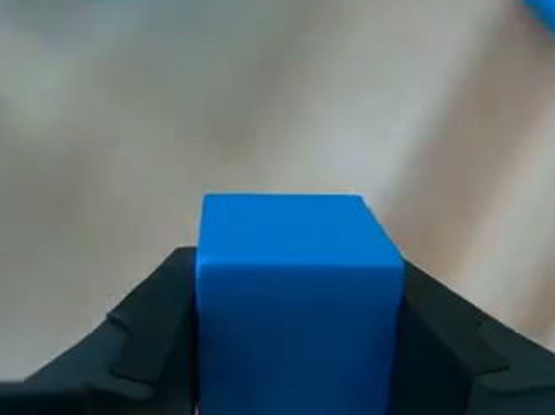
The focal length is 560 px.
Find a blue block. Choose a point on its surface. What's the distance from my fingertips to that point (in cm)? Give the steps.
Where the fingertips would meet: at (283, 278), depth ≈ 11.0 cm
Blue block: at (299, 262), depth ≈ 8.1 cm
Ahead = object depth - fingertip depth = 8.1 - 11.0 = -2.9 cm
Right of the fingertips ≈ 0.0 cm
Down from the fingertips ≈ -0.7 cm
Distance = √(ahead² + right² + down²) = √((-2.9)² + 0.0² + (-0.7)²) = 3.0 cm
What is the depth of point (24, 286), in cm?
21.2
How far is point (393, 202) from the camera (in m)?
0.225
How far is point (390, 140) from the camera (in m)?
0.230
